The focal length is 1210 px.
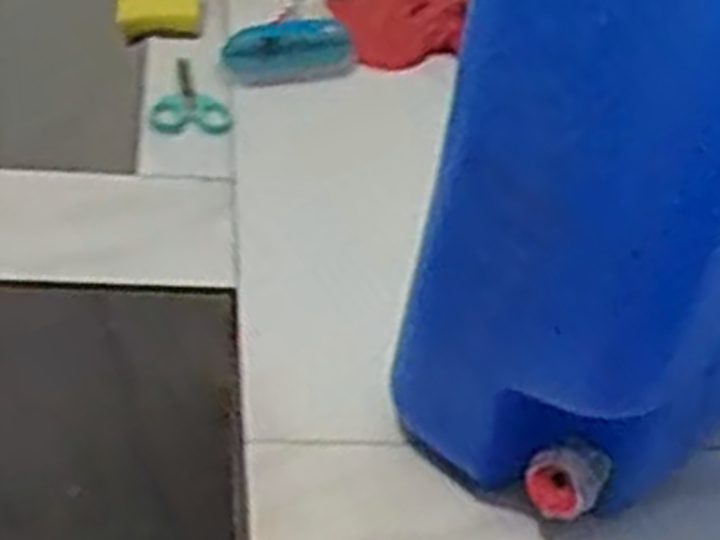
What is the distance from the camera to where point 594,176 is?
581 mm

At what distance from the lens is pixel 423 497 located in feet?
2.355

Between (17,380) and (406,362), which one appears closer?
(406,362)

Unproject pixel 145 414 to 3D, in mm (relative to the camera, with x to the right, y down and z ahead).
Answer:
(-166, 111, 934)

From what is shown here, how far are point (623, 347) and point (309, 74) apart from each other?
0.514 metres

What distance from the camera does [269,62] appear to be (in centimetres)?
103.6

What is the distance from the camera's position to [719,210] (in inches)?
22.27

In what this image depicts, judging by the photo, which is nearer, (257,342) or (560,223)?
(560,223)

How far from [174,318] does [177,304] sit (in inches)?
0.62

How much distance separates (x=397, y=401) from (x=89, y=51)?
733 millimetres

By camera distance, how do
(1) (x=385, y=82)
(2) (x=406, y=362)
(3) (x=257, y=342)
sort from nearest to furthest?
(2) (x=406, y=362) < (3) (x=257, y=342) < (1) (x=385, y=82)

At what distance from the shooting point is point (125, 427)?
942 mm

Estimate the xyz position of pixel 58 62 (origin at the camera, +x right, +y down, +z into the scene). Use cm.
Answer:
(-33.4, -23.0, 131.7)

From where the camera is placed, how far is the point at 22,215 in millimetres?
865

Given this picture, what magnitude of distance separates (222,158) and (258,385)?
0.681ft

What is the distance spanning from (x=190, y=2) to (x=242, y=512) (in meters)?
0.520

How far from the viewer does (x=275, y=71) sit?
1.040m

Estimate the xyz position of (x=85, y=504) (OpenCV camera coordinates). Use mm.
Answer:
(-227, 194, 1003)

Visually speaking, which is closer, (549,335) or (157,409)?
(549,335)

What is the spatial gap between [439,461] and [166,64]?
478mm

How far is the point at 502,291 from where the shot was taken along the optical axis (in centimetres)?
64.6

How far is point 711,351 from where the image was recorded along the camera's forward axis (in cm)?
63.1

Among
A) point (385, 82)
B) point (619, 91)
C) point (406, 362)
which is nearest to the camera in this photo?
point (619, 91)
